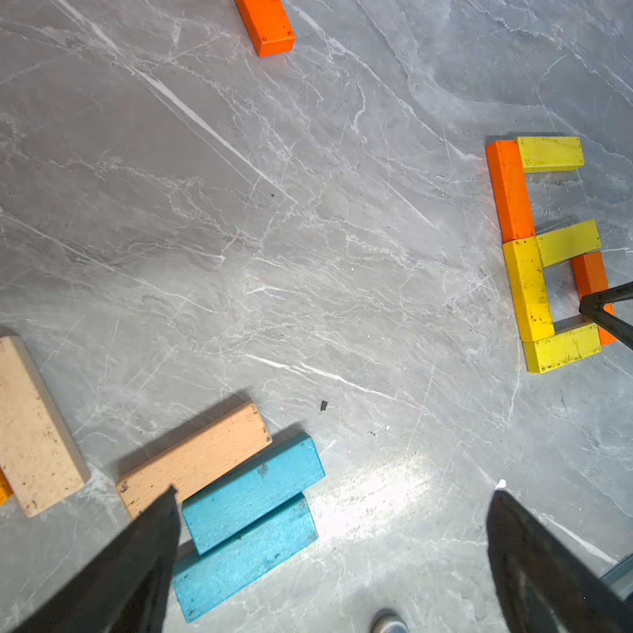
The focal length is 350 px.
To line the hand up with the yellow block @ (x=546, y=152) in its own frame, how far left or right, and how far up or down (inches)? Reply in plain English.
To line the gripper up with the yellow block @ (x=546, y=152) in its own frame, it should move 8.3 in right and 2.4 in up.

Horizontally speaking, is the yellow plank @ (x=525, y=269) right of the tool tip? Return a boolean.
True

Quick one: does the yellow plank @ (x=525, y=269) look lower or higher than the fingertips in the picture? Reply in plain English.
In the picture, the yellow plank @ (x=525, y=269) appears higher than the fingertips.

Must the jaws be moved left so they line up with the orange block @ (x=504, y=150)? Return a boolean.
False

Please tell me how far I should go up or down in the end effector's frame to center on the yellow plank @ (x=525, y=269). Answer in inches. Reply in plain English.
The gripper's vertical error to the yellow plank @ (x=525, y=269), expressed in its own frame, is 1.2 in down.

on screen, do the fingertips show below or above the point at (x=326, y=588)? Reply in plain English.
The fingertips appear above the point at (x=326, y=588) in the photo.

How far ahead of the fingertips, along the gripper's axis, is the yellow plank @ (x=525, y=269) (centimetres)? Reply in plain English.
The fingertips would draw even with the yellow plank @ (x=525, y=269) after a forward move of 25.1 cm.

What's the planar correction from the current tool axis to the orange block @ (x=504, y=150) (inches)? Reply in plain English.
The alignment correction needed for the orange block @ (x=504, y=150) in the gripper's frame is 6.3 in right and 2.5 in up.

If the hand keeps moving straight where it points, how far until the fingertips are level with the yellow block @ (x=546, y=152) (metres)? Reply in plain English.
The fingertips would draw even with the yellow block @ (x=546, y=152) after a forward move of 0.322 m.

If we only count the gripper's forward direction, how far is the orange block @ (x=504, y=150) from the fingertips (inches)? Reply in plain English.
Moving straight along its axis, the tool tip reaches the level of the orange block @ (x=504, y=150) after 11.9 in.

